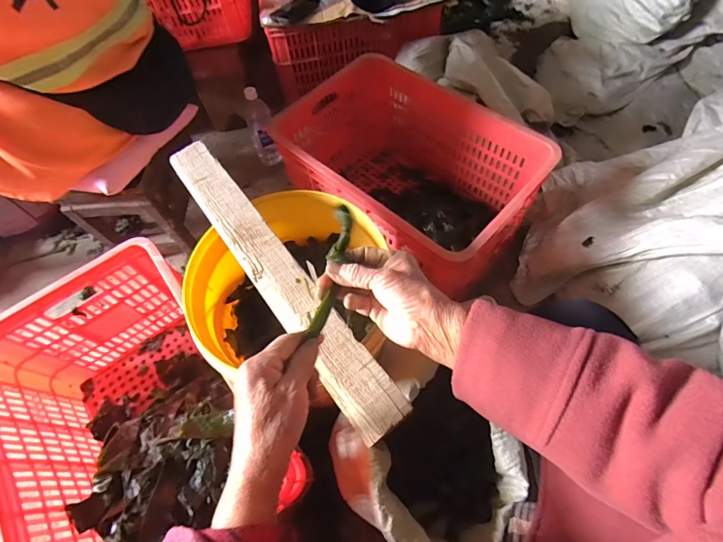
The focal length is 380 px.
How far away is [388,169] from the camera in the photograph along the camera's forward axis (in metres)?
1.191

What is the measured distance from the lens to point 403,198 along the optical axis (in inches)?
41.95

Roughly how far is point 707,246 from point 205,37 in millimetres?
1340

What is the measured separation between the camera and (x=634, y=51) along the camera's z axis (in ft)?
4.048

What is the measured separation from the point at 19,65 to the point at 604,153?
1.339 meters

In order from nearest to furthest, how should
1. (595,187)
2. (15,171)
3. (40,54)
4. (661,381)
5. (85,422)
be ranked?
(661,381) < (40,54) < (15,171) < (85,422) < (595,187)

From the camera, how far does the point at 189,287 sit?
0.550m

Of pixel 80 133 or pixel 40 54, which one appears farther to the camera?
pixel 80 133

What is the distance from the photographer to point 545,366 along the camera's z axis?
29.5cm

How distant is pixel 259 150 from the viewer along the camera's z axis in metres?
1.139

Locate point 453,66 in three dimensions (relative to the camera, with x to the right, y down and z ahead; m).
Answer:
(0.253, -0.565, 1.040)

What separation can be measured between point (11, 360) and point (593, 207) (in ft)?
4.033

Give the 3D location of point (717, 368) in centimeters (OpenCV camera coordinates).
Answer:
(63.5, 17.4, 67.2)

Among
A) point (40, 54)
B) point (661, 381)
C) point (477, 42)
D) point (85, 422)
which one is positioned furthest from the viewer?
point (477, 42)

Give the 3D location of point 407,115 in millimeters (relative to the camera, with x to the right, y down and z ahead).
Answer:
(123, -415, 1006)

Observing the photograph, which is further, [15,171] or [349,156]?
[349,156]

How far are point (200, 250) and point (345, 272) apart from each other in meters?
0.321

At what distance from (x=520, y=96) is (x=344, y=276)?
92.7 cm

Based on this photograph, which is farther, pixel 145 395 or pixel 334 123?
pixel 334 123

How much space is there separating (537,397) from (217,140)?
129.3 centimetres

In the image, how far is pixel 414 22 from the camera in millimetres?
1123

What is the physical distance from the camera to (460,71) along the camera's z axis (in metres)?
1.020

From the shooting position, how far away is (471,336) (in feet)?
1.049
